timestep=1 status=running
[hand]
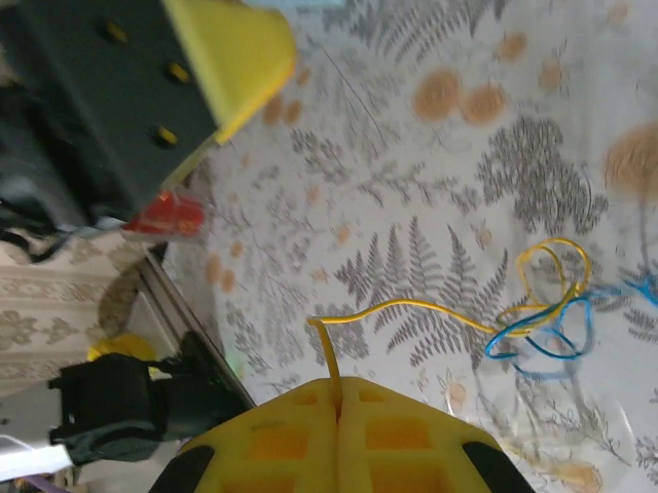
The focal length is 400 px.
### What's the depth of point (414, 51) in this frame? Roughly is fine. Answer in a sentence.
That's 32 cm.

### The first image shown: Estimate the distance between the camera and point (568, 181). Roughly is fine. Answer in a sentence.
It's roughly 22 cm from the lens.

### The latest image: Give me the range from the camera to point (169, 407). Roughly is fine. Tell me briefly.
Around 37 cm.

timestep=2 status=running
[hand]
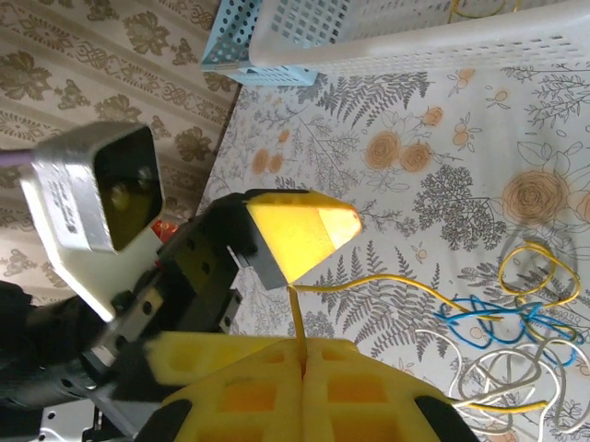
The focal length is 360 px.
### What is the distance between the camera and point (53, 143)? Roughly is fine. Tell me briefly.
Depth: 12 cm.

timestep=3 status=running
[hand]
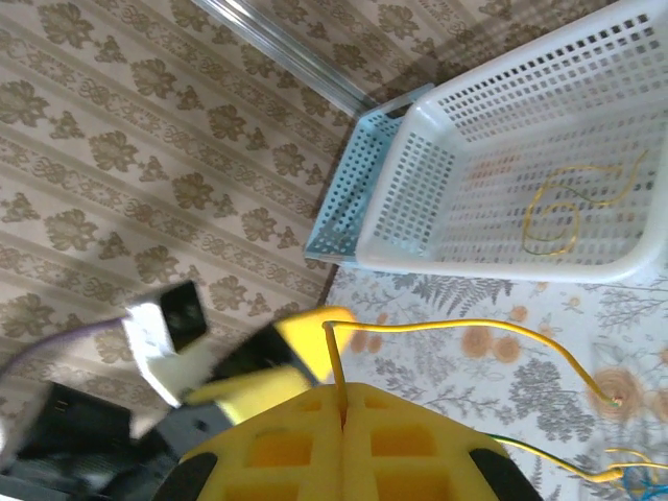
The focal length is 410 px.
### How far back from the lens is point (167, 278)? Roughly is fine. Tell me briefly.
Somewhere near 70 cm.

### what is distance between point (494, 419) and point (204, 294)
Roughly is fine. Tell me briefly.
Approximately 52 cm.

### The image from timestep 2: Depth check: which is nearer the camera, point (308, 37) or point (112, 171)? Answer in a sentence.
I'd say point (112, 171).

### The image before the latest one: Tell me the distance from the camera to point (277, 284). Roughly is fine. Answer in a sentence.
I'd say 22 cm.

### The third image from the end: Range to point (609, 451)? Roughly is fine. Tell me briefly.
Somewhere near 19 cm.

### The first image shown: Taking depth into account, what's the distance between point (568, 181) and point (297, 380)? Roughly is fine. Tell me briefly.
Around 26 cm, point to point.

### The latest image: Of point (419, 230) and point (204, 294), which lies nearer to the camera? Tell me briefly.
Should be point (419, 230).

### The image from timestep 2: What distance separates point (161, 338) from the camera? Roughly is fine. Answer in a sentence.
Point (161, 338) sits about 11 cm away.

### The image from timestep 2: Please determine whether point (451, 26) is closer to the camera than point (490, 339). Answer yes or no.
Yes.

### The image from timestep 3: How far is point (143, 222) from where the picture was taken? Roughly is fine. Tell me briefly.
Roughly 68 cm.

